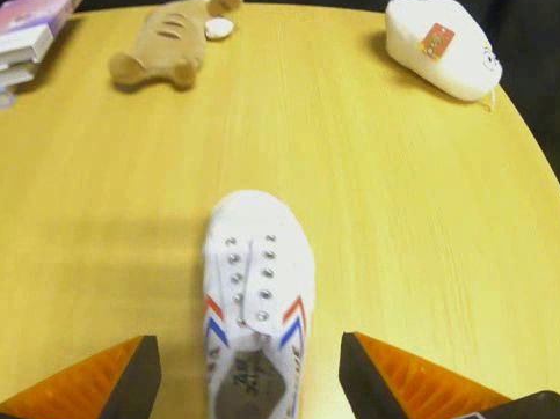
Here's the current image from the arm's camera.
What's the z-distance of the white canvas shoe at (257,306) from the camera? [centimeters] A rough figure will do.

about 23 cm

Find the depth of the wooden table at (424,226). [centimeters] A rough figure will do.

about 33 cm

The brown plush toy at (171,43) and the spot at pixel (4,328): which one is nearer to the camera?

the spot at pixel (4,328)

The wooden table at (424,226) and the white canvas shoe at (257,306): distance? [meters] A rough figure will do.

about 0.19 m

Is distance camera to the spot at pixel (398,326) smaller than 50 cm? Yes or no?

yes

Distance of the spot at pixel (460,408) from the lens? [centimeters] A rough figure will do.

about 9 cm

